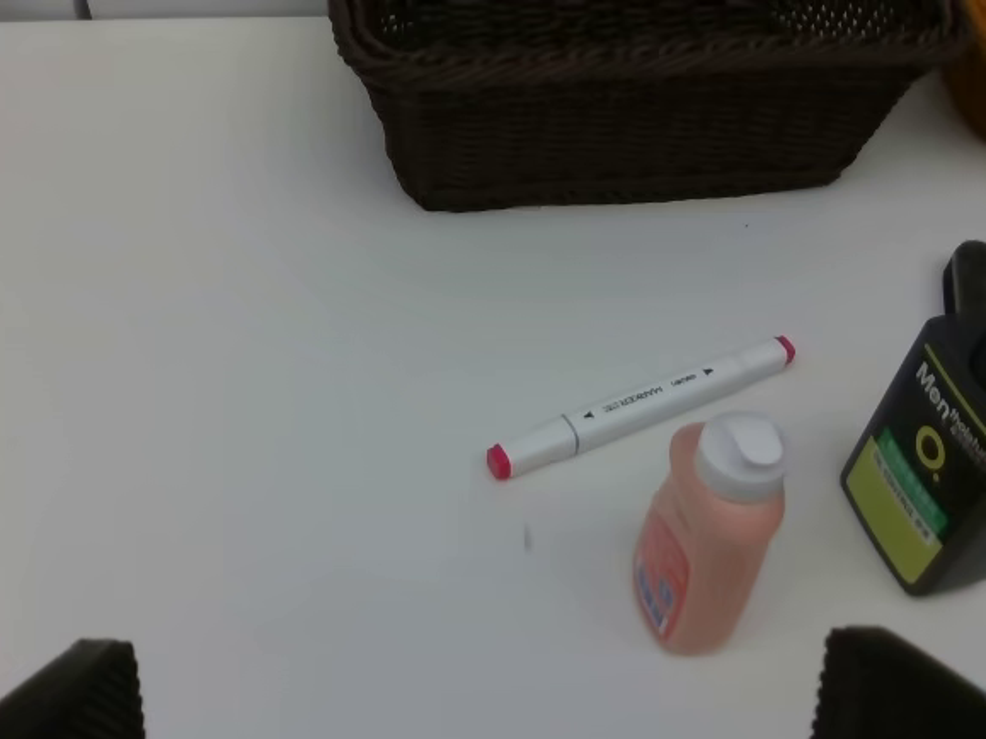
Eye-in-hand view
(1) Which way should I jog the tool to line it up with the marker, left or right?
A. left
B. right
Solution: B.
(2) I'm aiming for the pump bottle: left or right from here?
A. right
B. left
Solution: A.
(3) After going 360 millimetres forward, am I still short of the pump bottle?
A. Yes
B. No
Solution: B.
